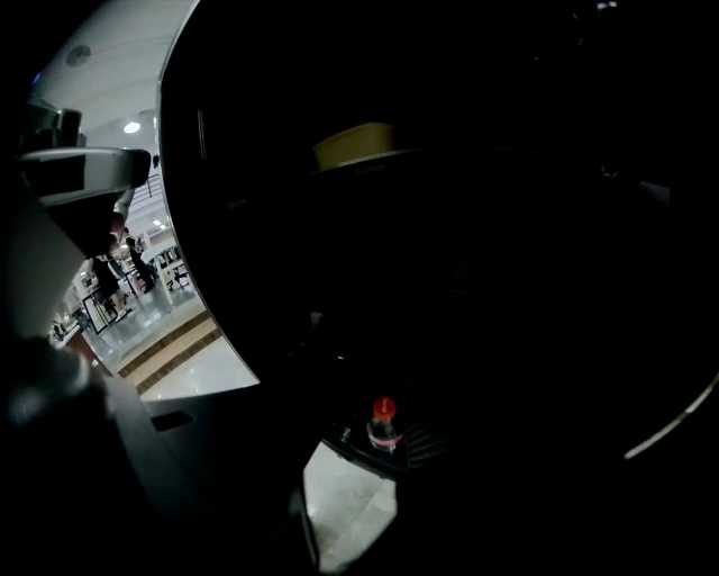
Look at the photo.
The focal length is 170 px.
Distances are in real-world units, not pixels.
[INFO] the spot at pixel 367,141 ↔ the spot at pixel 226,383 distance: 1498 mm.
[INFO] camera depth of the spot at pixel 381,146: 135 mm.
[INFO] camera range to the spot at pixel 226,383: 930 mm.
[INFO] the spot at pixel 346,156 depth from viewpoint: 146 mm.
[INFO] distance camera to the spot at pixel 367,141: 132 mm.
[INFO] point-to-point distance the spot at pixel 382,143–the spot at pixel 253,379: 1353 mm.
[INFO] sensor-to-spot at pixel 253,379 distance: 960 mm.
